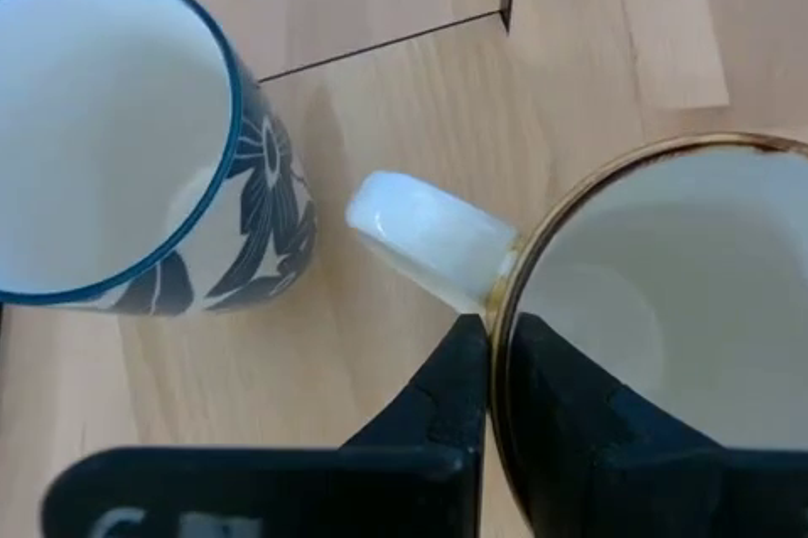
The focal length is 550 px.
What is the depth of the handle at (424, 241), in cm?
12.4
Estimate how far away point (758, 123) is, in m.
0.28
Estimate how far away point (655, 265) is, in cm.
13.0
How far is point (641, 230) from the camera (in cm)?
12.5
